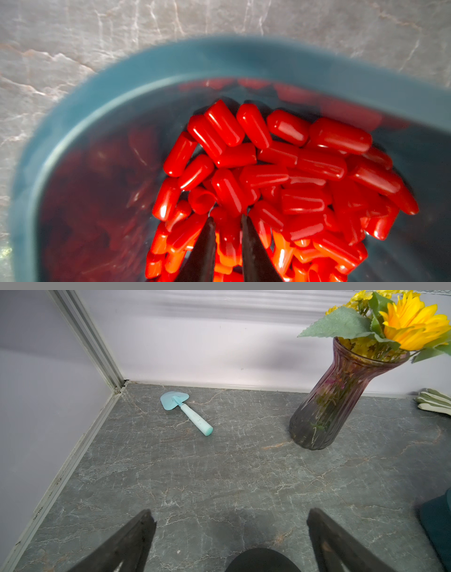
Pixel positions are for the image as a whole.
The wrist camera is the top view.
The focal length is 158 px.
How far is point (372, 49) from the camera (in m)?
0.080
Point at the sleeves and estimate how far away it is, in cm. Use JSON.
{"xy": [317, 136], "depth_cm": 7.5}
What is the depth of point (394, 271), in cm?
9.1
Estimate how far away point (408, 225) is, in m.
0.089
